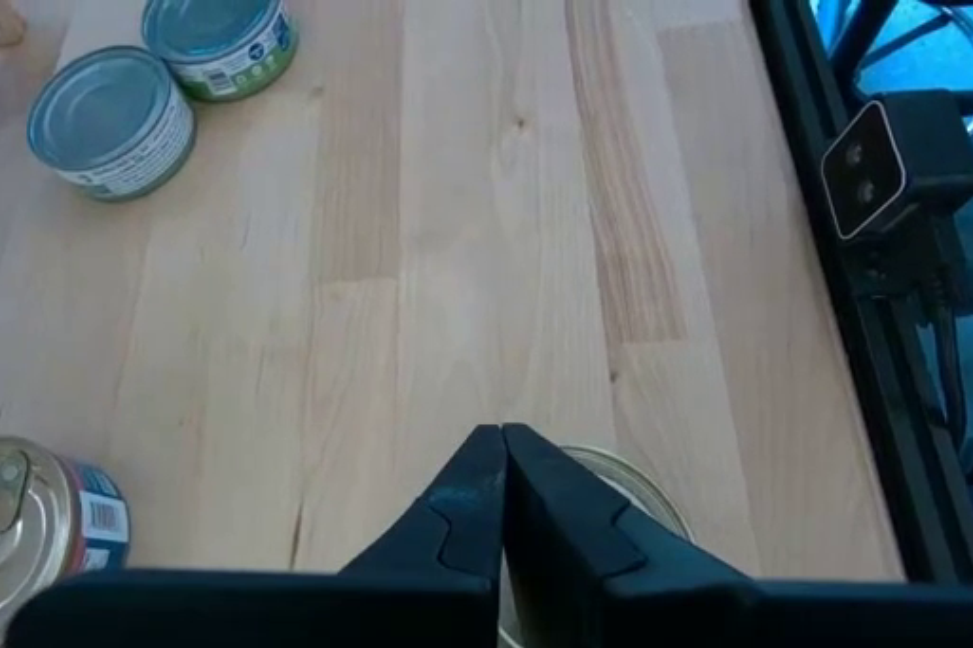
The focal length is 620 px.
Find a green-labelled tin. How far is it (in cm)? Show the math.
Position in the image: (224, 40)
Opposite edges: (150, 51), (296, 51)
Apparent span = 296 - 150 = 146 px
Physical span ≈ 8.1 cm
Depth = focal length * physical span / apparent span = 620 * 8.1 / 146 = 34.4 cm
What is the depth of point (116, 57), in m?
0.346
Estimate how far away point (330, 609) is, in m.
0.034
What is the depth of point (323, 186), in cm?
32.7
